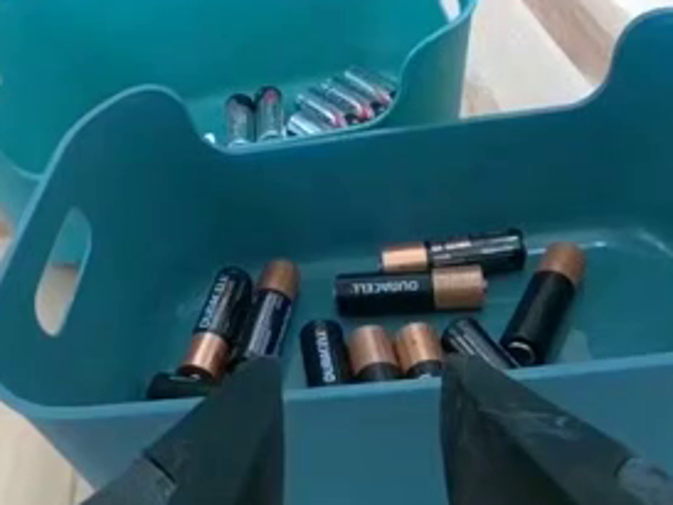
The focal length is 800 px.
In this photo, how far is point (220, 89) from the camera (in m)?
0.404

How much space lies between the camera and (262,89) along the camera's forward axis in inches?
15.14

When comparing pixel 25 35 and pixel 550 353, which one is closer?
pixel 550 353

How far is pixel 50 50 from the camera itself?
37.5 cm

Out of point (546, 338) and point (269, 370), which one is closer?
point (269, 370)

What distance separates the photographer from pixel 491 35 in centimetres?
43.5

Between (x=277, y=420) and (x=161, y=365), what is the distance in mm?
189

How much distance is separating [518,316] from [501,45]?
215 mm

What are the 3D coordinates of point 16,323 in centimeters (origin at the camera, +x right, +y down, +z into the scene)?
(-7.9, 1.8, 19.2)

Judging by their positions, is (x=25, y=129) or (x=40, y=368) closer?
(x=40, y=368)

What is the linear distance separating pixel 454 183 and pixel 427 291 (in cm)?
4.2

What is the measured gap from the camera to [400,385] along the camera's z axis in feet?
0.483

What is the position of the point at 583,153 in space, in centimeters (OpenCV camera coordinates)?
(8.2, -3.3, 27.6)

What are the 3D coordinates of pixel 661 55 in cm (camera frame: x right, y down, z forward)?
(9.8, -6.0, 25.1)

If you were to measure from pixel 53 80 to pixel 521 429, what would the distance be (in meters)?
0.352

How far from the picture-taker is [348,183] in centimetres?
28.4

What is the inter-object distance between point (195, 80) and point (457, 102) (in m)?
0.155

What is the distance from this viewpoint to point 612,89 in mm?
264

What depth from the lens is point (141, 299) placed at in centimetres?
26.6

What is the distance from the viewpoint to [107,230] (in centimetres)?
25.1

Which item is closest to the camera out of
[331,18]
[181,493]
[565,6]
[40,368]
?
[181,493]

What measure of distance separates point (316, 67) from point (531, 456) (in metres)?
0.346

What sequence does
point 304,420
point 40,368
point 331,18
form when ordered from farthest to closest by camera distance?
point 331,18 → point 40,368 → point 304,420
